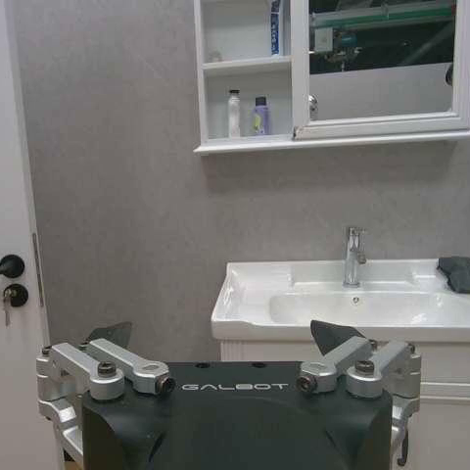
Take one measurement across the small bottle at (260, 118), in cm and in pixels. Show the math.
Real size ≈ 11.3 cm
Endpoints: (259, 97), (261, 134)
Size in the image = sqrt((261 - 259)^2 + (134 - 97)^2) = 37 px
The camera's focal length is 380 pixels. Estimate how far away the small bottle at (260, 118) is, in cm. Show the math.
Distance from the camera = focal length * real size / size in the image = 380 * 11.3 / 37 = 116.1 cm
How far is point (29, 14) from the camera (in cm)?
125.6
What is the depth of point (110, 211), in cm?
133.1
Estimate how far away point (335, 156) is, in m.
1.189
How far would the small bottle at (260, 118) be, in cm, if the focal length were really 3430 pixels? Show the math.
Distance from the camera = focal length * real size / size in the image = 3430 * 11.3 / 37 = 1047.5 cm
